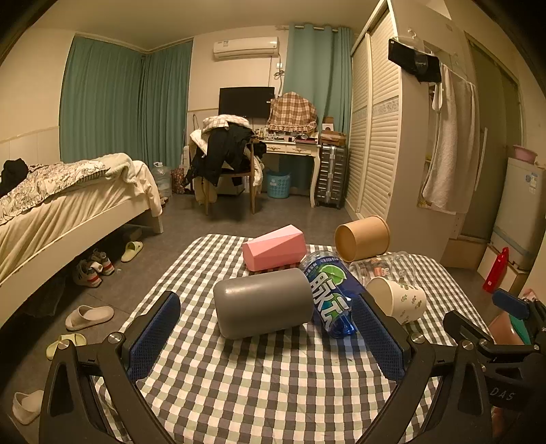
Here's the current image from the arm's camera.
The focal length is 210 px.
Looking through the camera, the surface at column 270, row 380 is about 0.17 metres away.
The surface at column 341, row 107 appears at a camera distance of 2.16 metres.
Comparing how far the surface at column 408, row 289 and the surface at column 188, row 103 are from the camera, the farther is the surface at column 188, row 103.
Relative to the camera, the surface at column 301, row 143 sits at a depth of 2.10 metres.
